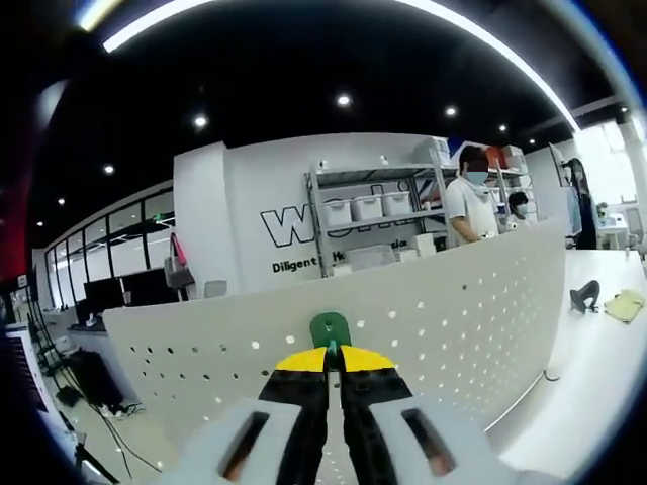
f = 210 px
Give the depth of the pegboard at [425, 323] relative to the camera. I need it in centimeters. 16 cm.
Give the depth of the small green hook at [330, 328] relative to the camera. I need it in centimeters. 12 cm.
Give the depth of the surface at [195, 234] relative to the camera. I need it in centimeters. 206 cm.
